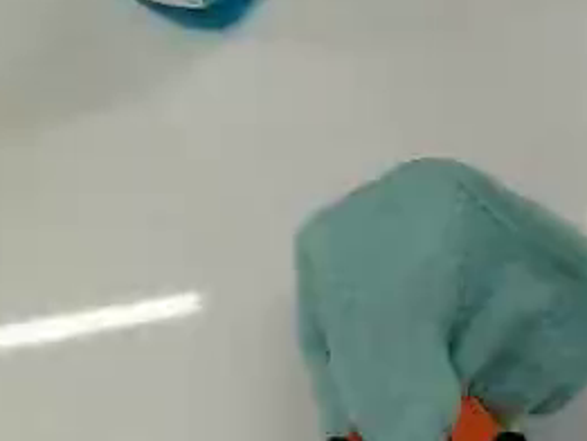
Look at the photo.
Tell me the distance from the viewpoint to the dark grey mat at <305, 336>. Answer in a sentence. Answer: I can't see the dark grey mat here.
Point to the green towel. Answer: <435, 273>
